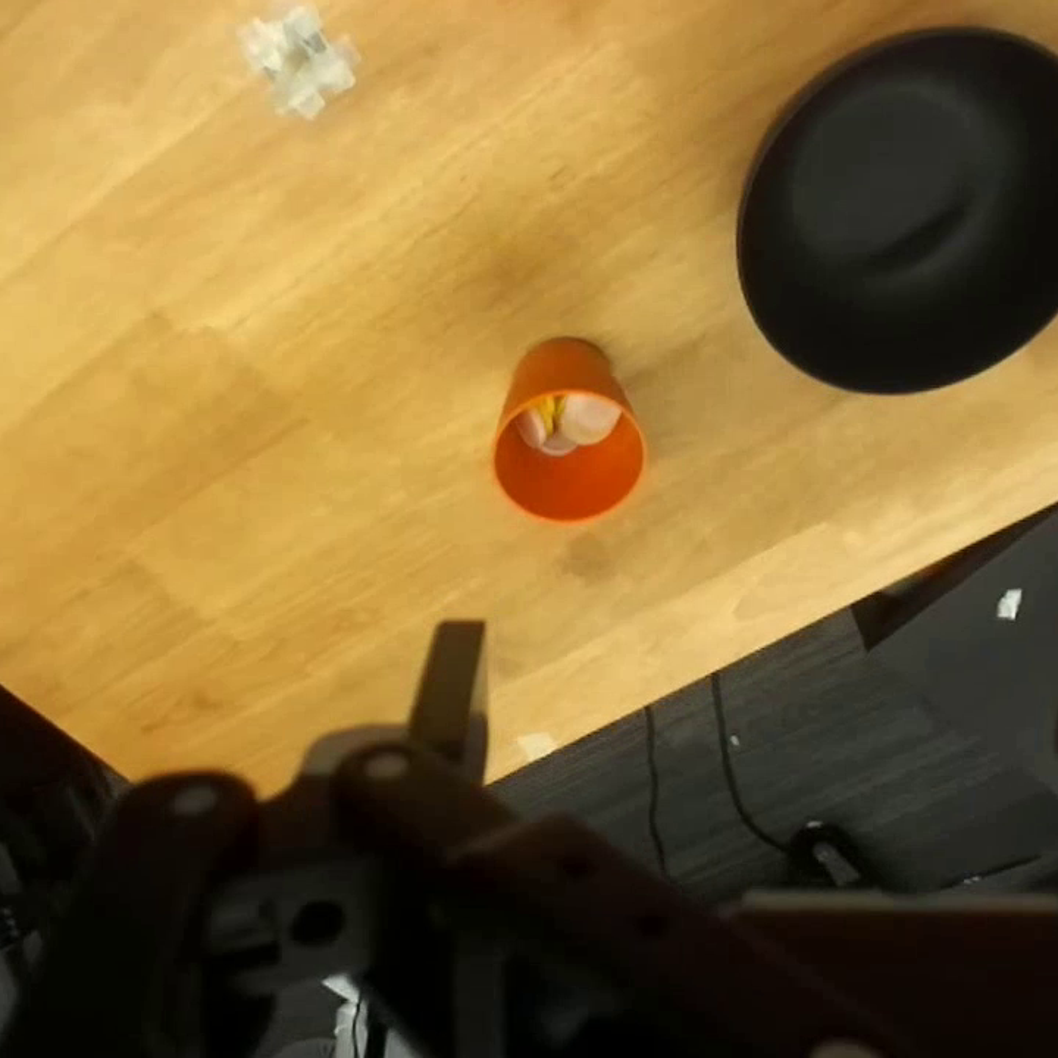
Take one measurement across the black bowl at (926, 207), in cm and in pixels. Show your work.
Actual size ≈ 16.2 cm
Opposite edges: (849, 59), (1000, 360)
Apparent size = sqrt((1000 - 849)^2 + (360 - 59)^2) = 337 px
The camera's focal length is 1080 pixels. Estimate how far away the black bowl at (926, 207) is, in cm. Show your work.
Distance from the camera = focal length * actual size / apparent size = 1080 * 16.2 / 337 = 51.9 cm
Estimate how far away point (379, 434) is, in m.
0.617
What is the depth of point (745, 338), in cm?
59.0
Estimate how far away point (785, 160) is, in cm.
52.3
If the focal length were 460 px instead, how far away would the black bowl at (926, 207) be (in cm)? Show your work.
Distance from the camera = focal length * actual size / apparent size = 460 * 16.2 / 337 = 22.1 cm
